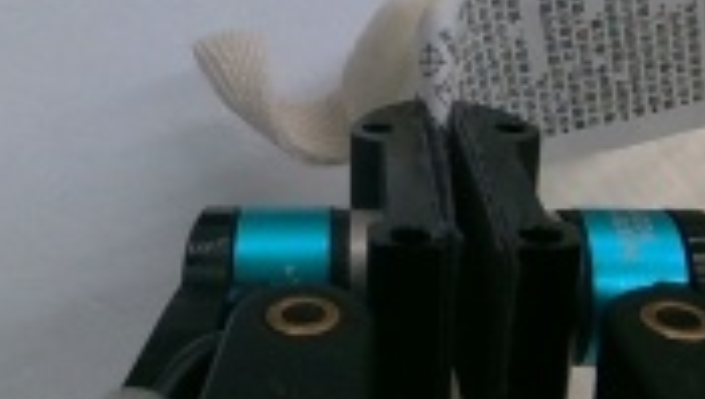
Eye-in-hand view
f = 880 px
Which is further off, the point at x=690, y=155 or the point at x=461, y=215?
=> point at x=690, y=155
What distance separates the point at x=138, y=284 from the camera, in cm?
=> 13.1
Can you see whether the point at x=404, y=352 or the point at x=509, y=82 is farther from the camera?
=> point at x=509, y=82
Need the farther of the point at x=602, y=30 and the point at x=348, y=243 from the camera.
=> point at x=602, y=30
